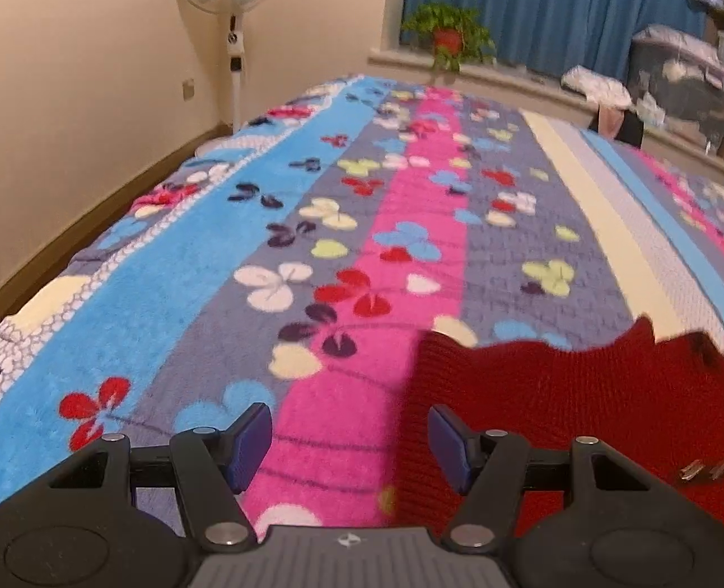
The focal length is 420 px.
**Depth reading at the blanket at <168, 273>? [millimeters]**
359 millimeters.

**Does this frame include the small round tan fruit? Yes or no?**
No.

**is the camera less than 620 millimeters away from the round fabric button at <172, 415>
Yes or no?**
This image doesn't seem to have a round fabric button in it.

